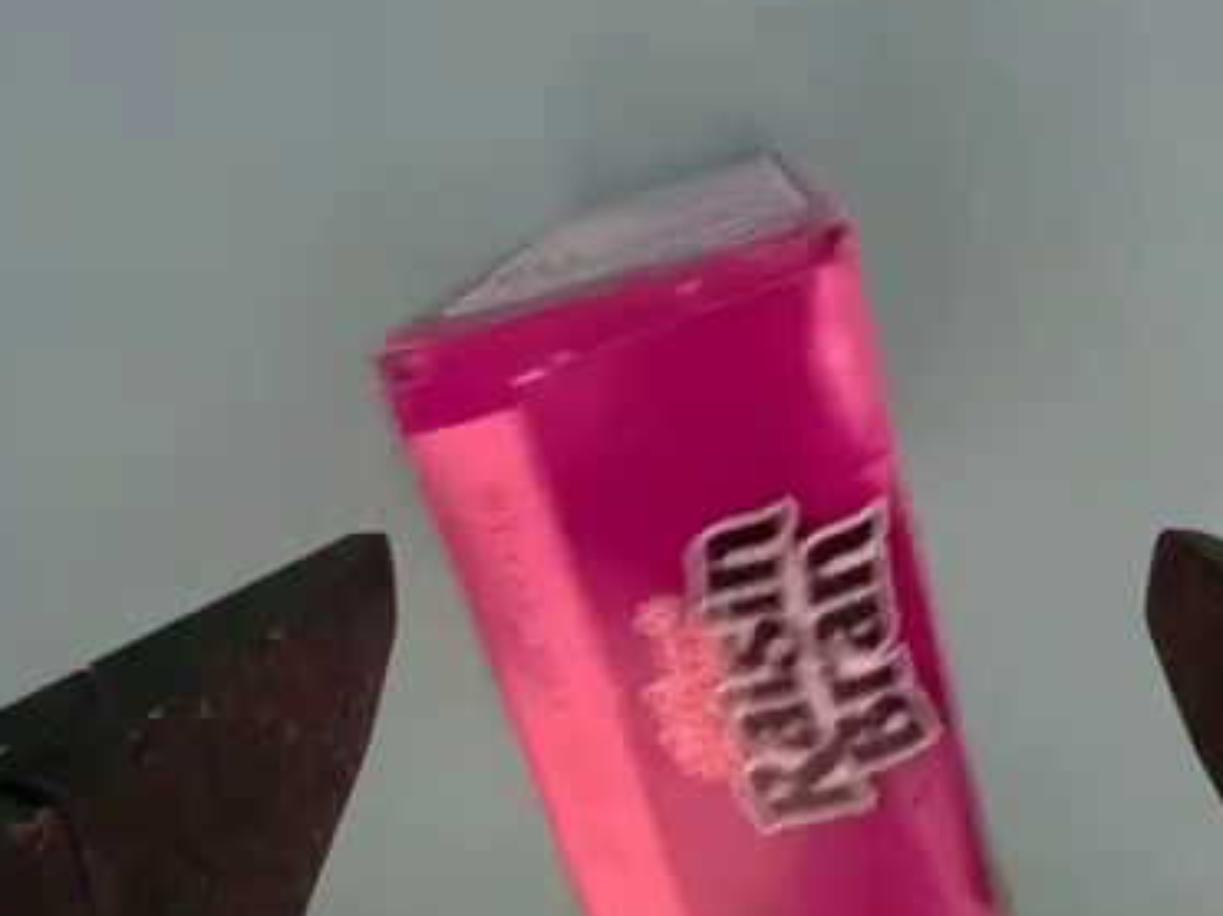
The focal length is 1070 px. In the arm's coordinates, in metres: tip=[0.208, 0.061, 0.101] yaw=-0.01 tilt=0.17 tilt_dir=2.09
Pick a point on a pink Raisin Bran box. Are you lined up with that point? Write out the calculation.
Pink Raisin Bran box: pixel (703, 713)
Where the gripper would land: (805, 600)
Gap right in the image ≈ -0.010 m
Gap up in the image ≈ -0.008 m
Image right, in the arm's axes = (cos(yaw), sin(yaw)) = (cos(-0.01), sin(-0.01)) = (1.000, -0.010)
Image up, in the arm's axes = (-sin(yaw), cos(yaw)) = (0.010, 1.000)
Move = gap right × image right + gap up × image up = -0.010 × (1.000, -0.010) + (-0.008) × (0.010, 1.000) = (-0.010, -0.008) m
Goal = tip + move = (0.208, 0.061) + (-0.010, -0.008) = (0.198, 0.053) m
Distance to move = √((-0.010)² + (-0.008)²) = 0.013 m
Lined up (within 0.02 m)? 0.013 < 0.02, so yes
